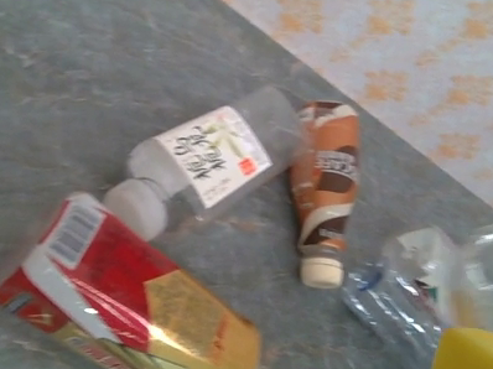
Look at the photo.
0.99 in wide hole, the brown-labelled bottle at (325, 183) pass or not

No.

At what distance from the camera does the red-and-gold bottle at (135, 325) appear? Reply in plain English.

9.3 in.

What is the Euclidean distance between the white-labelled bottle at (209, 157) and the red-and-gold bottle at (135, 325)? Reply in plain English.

Best guess: 5.3 in.

